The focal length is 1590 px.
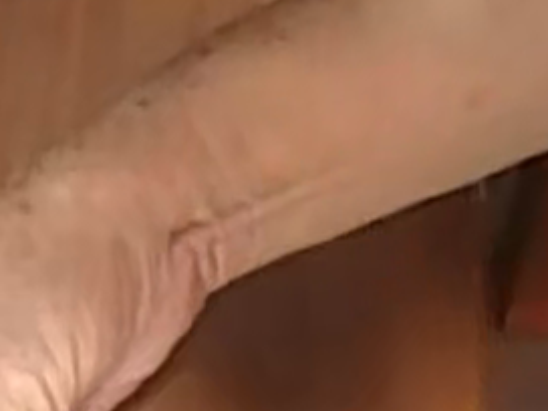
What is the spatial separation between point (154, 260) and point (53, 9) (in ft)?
0.661

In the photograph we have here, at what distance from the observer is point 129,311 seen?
33.4 centimetres

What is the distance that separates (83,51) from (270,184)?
0.523 feet

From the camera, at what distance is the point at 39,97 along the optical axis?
49.6 cm

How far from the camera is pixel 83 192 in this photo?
0.332 meters

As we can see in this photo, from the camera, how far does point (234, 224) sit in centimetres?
35.9

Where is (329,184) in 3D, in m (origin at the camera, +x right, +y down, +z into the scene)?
(0.013, -0.005, 0.375)

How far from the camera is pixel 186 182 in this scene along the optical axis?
13.69 inches

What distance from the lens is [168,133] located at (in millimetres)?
347

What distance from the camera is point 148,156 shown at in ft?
1.127

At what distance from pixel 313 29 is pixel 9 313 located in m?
0.099

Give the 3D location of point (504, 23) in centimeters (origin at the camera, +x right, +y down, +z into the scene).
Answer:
(5.5, -4.4, 38.1)

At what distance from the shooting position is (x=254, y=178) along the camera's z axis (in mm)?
363

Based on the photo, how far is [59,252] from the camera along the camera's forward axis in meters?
0.321

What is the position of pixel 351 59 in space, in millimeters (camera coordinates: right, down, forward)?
(18, -34, 368)
